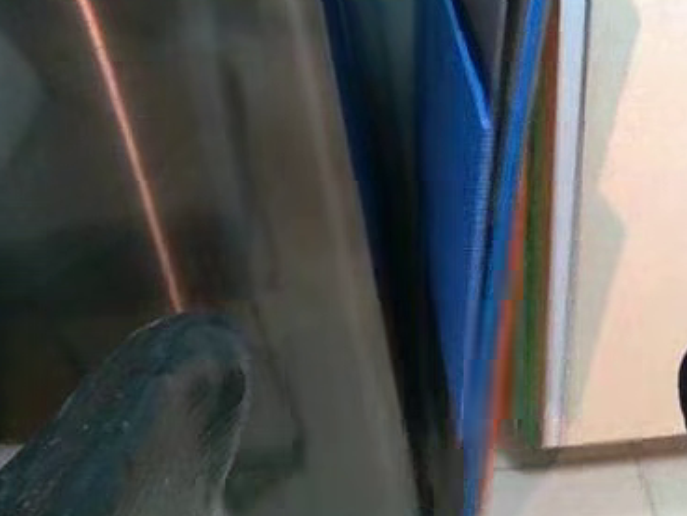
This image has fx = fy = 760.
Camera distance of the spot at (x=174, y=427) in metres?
0.078
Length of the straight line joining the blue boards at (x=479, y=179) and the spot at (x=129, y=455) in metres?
0.407
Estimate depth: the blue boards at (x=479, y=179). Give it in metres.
0.459
